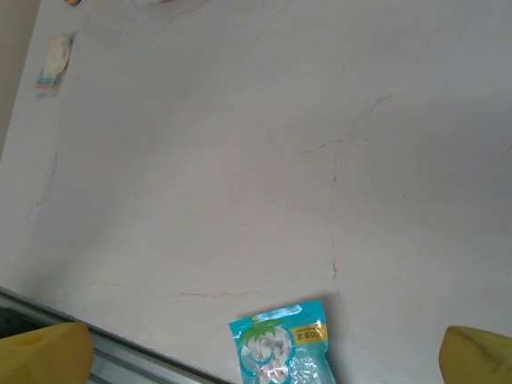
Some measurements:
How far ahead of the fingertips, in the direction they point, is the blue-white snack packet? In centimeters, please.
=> 12.6
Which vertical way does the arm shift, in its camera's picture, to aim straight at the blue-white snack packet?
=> down
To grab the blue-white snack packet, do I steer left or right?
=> right
